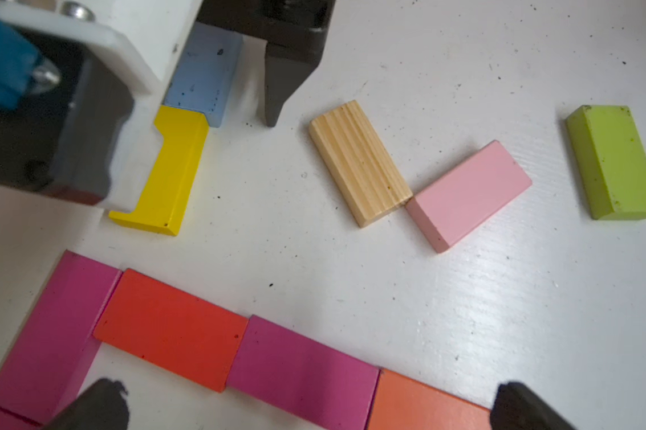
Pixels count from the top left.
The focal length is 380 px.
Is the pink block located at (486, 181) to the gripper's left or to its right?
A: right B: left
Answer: A: right
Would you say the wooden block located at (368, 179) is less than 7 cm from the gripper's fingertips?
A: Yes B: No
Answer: B: No
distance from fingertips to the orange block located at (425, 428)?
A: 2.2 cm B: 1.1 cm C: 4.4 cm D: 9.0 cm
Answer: D: 9.0 cm
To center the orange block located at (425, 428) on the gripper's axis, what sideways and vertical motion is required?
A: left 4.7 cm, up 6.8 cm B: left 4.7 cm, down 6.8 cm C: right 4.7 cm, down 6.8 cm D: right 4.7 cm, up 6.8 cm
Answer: C: right 4.7 cm, down 6.8 cm
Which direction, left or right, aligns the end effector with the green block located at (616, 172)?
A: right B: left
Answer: A: right
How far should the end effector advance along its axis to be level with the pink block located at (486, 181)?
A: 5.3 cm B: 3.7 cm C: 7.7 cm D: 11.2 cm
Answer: D: 11.2 cm
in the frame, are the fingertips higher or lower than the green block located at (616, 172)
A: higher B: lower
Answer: B: lower
